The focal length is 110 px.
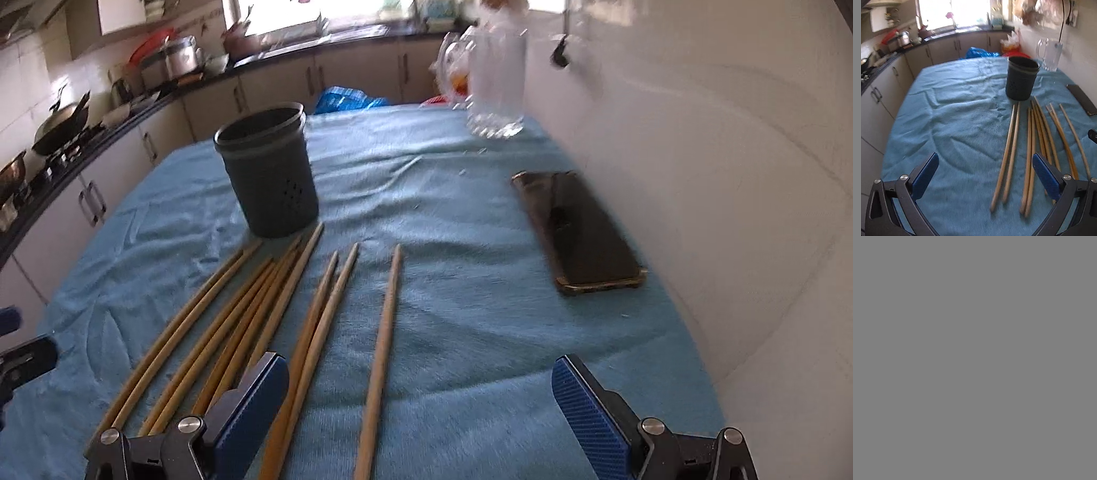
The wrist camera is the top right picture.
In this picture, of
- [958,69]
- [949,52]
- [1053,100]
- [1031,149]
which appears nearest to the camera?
[1031,149]

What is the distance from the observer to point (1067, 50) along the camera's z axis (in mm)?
429

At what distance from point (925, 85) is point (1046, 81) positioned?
0.457 metres

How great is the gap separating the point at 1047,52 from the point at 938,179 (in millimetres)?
600

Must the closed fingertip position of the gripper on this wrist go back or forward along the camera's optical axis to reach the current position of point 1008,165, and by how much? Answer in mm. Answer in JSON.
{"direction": "forward", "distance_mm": 52}

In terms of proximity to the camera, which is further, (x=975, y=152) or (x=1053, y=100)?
(x=1053, y=100)

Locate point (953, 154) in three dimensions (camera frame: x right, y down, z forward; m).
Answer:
(-0.049, 0.070, 0.203)

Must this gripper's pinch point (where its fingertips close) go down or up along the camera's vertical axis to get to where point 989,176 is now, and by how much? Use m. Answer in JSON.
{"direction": "down", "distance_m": 0.062}

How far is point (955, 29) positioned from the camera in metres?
1.273

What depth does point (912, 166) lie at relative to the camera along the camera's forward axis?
185 millimetres

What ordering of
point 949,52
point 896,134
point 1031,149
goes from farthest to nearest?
point 949,52 → point 896,134 → point 1031,149

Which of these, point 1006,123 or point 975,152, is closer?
point 975,152

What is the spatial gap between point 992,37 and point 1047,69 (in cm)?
103.9

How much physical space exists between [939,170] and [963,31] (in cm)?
149.1

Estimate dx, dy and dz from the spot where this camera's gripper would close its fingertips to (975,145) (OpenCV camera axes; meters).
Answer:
(-0.015, 0.015, 0.085)

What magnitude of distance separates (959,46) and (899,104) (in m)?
0.980

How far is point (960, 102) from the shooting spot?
29.7 centimetres

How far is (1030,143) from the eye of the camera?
0.661 feet

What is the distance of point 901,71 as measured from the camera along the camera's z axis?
1.040 meters

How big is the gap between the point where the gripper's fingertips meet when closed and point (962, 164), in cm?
8.5

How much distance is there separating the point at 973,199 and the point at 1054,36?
93.7cm

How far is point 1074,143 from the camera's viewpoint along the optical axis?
0.615 ft

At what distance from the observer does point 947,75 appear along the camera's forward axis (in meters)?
0.407

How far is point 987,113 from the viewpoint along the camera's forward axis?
266 millimetres

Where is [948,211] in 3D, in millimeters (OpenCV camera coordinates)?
(-54, 155, 132)

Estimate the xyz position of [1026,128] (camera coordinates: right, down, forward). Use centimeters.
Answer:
(10.3, 2.4, 23.0)

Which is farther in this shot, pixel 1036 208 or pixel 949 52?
pixel 949 52
